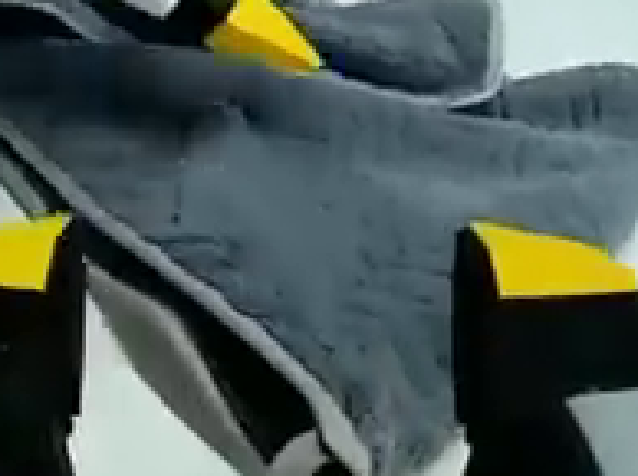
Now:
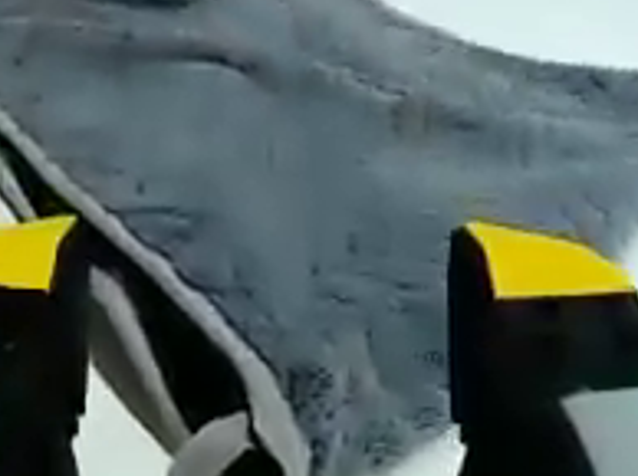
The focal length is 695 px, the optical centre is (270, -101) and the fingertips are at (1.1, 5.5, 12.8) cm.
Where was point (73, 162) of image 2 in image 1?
[85, 173]
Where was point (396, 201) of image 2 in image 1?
[398, 206]
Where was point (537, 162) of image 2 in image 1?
[530, 168]
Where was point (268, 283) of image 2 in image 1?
[297, 295]
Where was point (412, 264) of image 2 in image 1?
[424, 276]
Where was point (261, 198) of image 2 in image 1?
[268, 207]
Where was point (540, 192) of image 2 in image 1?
[532, 197]
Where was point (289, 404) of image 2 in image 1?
[339, 411]
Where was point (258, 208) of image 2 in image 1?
[267, 217]
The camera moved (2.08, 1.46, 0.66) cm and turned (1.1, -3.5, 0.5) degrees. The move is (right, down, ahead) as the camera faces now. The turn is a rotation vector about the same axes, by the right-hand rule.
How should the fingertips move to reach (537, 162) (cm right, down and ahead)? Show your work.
Match in image 1: (530, 168)
Lens distortion: noticeable, but triangulation still works here
Without the rotation = (530, 168) rotated by (-1.1, 3.5, -0.5) degrees = (584, 188)
Shift in x = 584 - 537 = 47 px
Pixels from centre = 584 - 270 = 314 px
Depth = (focal length * move right - pixels from centre * move ahead) / shift = (695 * 2.08 - 314 * 0.66) / 47 = (1445.6 - 207.24) / 47 = 1238.36 / 47 = 26.3 cm
Right of the camera: about 11.3 cm
Down from the camera: about 11.2 cm
Offset = (right, down, depth) - fingertips = (11.3, 11.2, 26.3) - (1.1, 5.5, 12.8) = (10.2, 5.7, 13.5) cm
Between the fingers? no
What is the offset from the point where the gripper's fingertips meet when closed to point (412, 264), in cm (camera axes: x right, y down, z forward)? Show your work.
Match in image 1: (424, 276)
Lens distortion: too large to triangulate
Estimated depth: about 19.4 cm
Right of the camera: about 4.5 cm
Down from the camera: about 11.5 cm
Offset = (right, down, depth) - fingertips = (4.5, 11.5, 19.4) - (1.1, 5.5, 12.8) = (3.4, 6.0, 6.6) cm
Between the fingers? no
